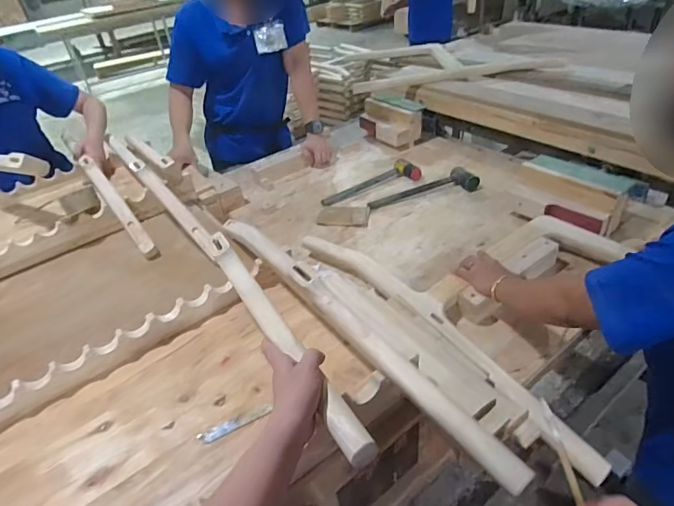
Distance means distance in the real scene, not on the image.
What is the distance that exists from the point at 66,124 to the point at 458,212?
4.095ft

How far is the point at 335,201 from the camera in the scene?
1.35 m

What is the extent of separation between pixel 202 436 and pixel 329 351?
209 mm

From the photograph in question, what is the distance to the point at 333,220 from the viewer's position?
1272 millimetres

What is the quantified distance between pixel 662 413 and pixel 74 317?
104.5cm

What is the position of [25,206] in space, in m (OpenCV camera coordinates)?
(-0.841, -0.126, 1.200)

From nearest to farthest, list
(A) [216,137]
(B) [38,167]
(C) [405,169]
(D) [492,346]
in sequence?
1. (D) [492,346]
2. (B) [38,167]
3. (C) [405,169]
4. (A) [216,137]

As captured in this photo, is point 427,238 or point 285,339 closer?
point 285,339

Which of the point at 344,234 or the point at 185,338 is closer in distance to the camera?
the point at 185,338

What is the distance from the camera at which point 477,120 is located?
5.028 ft

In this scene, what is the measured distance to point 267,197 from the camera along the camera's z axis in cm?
141.1

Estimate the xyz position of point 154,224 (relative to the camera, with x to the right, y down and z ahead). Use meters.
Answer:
(-0.441, -0.068, 1.076)

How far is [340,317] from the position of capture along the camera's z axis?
634 millimetres

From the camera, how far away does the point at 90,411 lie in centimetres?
63.9

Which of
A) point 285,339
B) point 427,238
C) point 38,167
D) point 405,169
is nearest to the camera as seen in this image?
point 285,339

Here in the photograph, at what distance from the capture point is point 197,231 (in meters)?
0.93

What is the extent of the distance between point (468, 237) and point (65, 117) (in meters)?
1.27

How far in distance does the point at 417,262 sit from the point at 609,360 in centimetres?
44.3

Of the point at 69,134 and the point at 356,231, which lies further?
the point at 69,134

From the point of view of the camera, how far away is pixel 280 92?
1594mm

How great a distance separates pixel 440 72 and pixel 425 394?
142.4 centimetres

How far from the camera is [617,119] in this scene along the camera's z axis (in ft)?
3.83

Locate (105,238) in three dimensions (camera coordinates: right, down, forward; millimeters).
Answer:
(-545, -35, 1049)
